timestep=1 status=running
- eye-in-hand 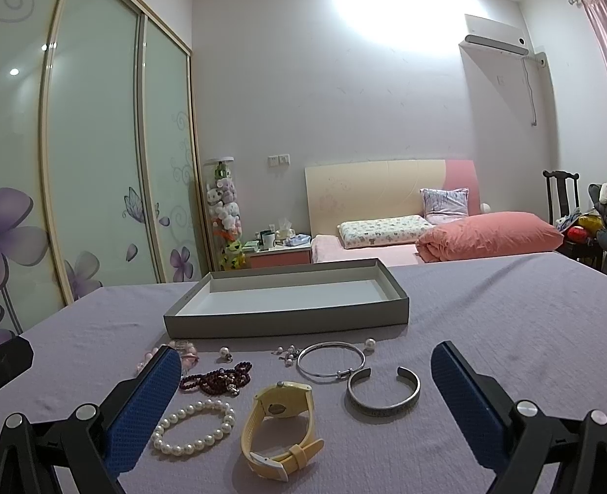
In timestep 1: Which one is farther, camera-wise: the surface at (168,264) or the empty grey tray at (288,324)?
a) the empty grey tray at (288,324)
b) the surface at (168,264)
b)

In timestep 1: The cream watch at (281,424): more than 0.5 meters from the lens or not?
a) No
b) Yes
a)

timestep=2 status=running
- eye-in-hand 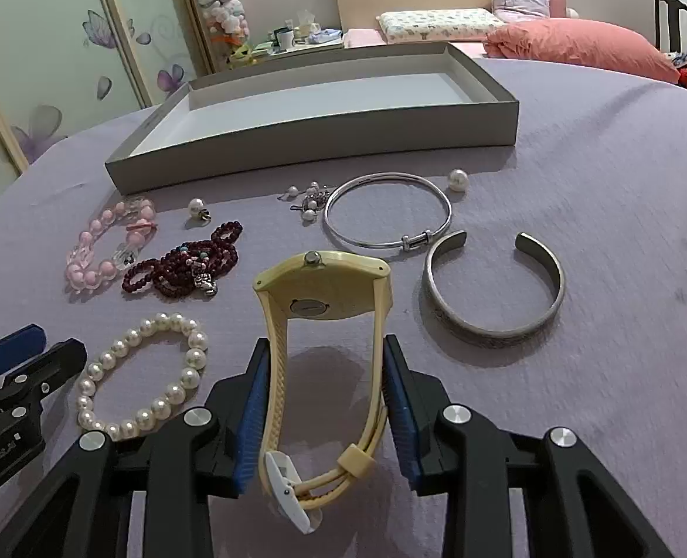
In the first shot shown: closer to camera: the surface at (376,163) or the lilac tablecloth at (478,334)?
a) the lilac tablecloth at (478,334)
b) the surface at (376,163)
a)

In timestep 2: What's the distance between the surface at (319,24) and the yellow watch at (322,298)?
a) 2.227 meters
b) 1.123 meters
a)

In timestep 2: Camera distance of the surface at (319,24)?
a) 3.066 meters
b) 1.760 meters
b)

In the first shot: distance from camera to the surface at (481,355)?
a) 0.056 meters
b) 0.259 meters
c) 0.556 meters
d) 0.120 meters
b)

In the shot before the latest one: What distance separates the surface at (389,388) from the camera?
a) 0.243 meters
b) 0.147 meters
a)

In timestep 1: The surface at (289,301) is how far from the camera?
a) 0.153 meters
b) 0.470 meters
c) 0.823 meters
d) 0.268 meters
b)

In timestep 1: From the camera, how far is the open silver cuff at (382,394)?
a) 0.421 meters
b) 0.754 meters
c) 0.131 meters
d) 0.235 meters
d)

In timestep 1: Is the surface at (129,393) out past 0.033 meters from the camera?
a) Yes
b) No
a)

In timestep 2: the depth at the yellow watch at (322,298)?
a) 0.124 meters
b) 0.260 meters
a)

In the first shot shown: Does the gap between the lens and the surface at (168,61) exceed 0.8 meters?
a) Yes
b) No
a)

